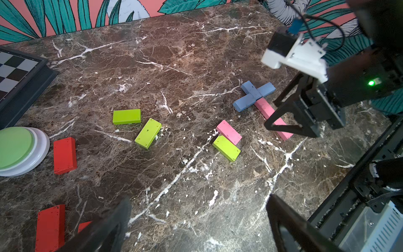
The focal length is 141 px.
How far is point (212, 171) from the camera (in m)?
0.313
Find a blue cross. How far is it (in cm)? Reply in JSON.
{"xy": [254, 94], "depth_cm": 40.7}
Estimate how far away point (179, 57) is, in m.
0.445
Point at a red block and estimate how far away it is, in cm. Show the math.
Location: (64, 155)
Edge pixels: (64, 138), (65, 172)
Span in the image = √((65 − 64)² + (172 − 138)²) = 34 px
Real span ≈ 6.3 cm
Depth = focal length × real span ÷ span in the image = 141 × 6.3 ÷ 34 = 26.1 cm
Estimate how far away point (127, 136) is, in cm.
31.7
